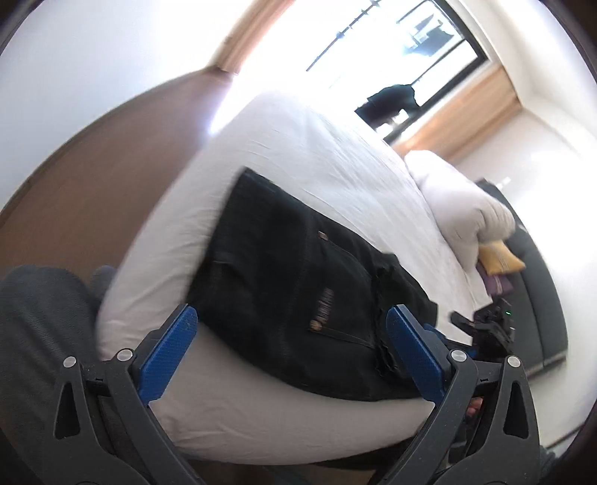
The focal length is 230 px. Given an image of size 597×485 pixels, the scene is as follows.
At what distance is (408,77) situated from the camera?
2.138 metres

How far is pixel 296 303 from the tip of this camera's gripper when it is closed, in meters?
0.076

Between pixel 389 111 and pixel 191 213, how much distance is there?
2699 millimetres

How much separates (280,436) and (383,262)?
11.57 inches

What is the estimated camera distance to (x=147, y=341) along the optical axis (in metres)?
0.068

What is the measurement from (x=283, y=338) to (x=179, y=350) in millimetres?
109

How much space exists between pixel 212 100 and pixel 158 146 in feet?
2.665

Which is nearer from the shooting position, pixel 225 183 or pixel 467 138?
pixel 225 183

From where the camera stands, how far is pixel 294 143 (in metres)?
0.400

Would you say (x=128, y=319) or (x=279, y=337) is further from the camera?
(x=279, y=337)

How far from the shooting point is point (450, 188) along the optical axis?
3.737 feet

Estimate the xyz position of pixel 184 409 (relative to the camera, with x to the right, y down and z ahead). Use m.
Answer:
(-0.072, 0.111, 0.108)

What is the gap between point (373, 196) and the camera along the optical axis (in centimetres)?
54.0

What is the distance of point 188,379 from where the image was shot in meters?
0.124

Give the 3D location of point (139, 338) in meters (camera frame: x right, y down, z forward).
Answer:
(-0.105, 0.066, 0.119)

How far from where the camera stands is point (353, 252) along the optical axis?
311 mm

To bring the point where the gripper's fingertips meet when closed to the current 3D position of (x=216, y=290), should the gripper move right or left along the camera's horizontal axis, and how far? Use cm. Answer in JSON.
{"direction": "left", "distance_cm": 5.8}

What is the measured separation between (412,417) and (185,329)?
0.344 meters

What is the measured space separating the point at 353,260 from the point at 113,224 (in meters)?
0.874

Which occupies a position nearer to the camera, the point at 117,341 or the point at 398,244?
the point at 117,341

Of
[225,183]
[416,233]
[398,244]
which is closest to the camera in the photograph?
[225,183]

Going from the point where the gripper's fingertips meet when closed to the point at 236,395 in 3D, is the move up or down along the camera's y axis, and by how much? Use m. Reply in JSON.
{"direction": "down", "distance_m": 0.079}

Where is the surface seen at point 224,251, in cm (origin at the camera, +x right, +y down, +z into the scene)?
(-5.8, 0.8, 18.3)

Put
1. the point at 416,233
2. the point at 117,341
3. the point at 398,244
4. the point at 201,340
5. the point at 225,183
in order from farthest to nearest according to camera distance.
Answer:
the point at 416,233 → the point at 398,244 → the point at 225,183 → the point at 201,340 → the point at 117,341

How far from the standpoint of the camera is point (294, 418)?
15.2cm

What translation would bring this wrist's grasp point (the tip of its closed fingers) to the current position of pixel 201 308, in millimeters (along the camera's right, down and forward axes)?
(-67, 14, 21)

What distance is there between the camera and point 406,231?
59.3 cm
